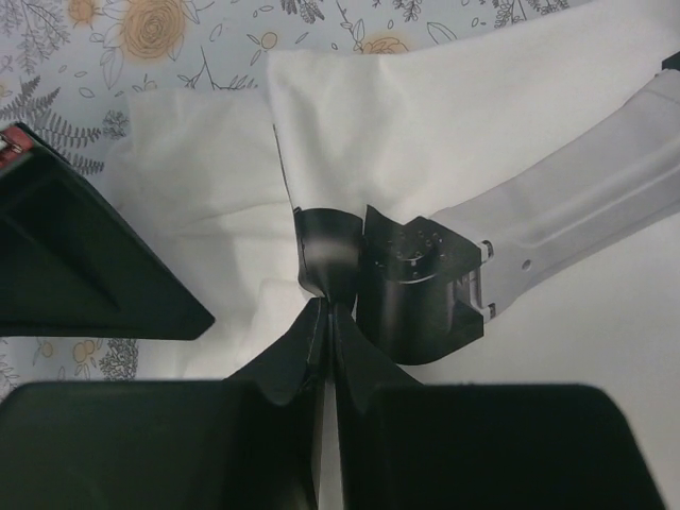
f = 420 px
Could you estimate how far the surface at column 184, row 248 is from the camera?
Answer: 22.7 cm
Estimate how far from the lens the surface at column 451, row 18 is.
Answer: 19.9 cm
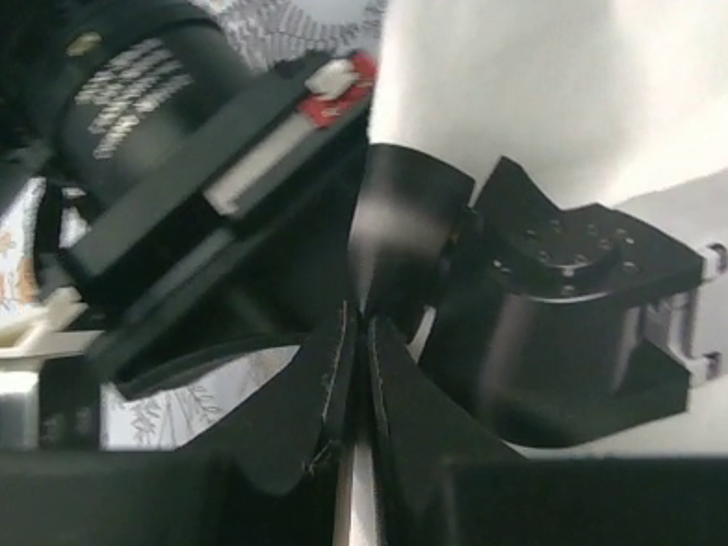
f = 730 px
Could you estimate how far the surface at column 637, row 545 is from the camera?
Answer: 3.2 cm
Estimate how far from the lens the surface at column 593, row 439 is.
Answer: 16.5 cm
